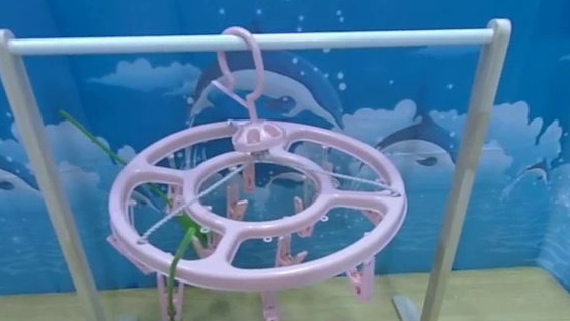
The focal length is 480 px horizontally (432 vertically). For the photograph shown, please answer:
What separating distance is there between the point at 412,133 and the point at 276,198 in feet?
0.69

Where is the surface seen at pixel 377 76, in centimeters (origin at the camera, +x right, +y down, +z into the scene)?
(11.2, -11.0, 61.4)

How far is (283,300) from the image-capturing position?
73.4cm

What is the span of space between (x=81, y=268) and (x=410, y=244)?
509 millimetres

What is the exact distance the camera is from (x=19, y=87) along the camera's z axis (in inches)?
17.34

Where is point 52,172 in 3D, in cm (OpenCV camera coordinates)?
(-22.3, 1.3, 46.6)

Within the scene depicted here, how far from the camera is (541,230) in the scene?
78.7 cm

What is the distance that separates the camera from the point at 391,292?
0.76m

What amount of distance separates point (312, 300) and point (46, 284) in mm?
433

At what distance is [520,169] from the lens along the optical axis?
709 millimetres

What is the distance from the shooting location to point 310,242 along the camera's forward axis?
0.76 metres

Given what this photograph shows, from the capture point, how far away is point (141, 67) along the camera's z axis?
58.9 cm

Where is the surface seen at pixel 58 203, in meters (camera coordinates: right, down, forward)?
(-0.227, 0.048, 0.480)

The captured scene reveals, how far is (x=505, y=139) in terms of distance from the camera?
0.68m

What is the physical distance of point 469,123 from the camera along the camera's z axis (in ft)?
1.63
